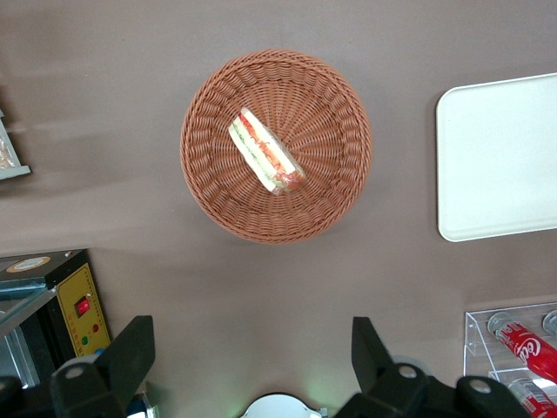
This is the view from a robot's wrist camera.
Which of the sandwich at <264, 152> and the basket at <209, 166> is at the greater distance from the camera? the basket
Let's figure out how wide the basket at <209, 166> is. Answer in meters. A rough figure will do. 0.29 metres
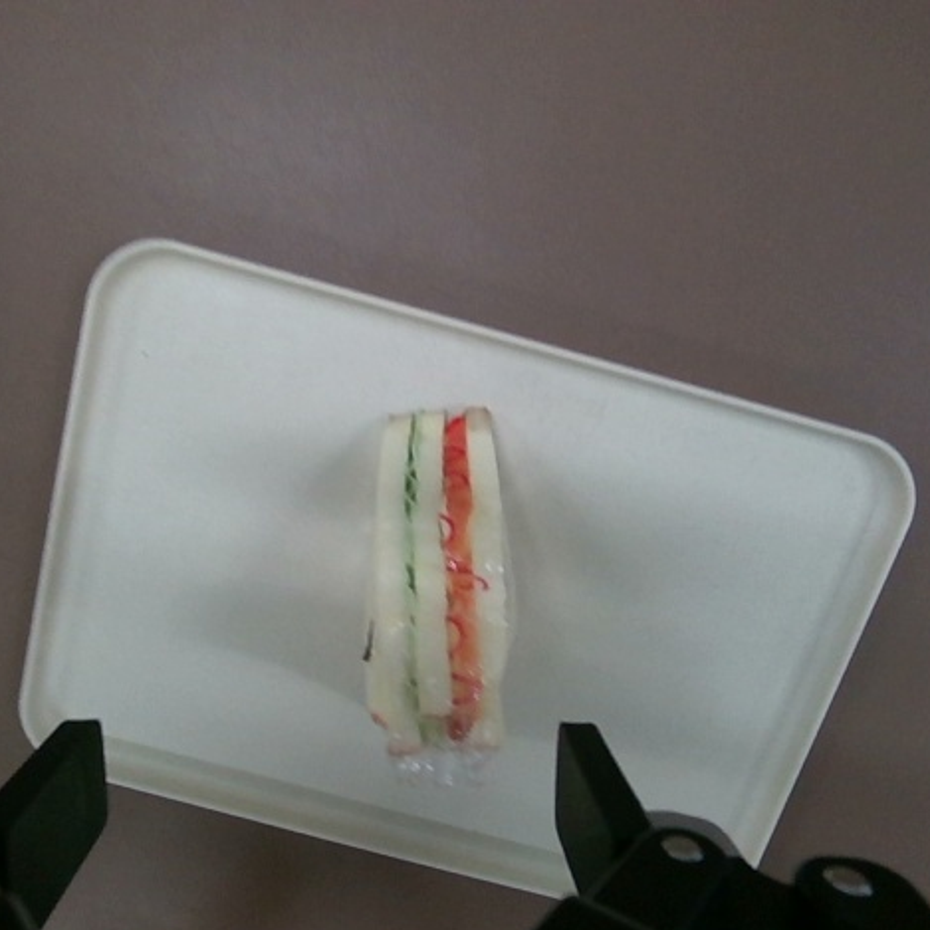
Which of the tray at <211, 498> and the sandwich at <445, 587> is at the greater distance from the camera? the tray
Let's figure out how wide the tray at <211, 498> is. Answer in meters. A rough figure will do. 0.27 metres
